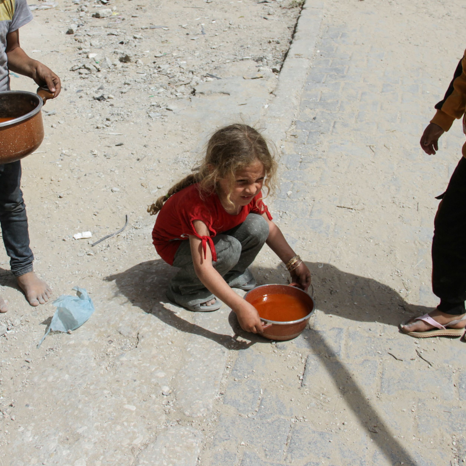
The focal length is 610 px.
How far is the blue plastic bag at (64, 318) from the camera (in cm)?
269.1
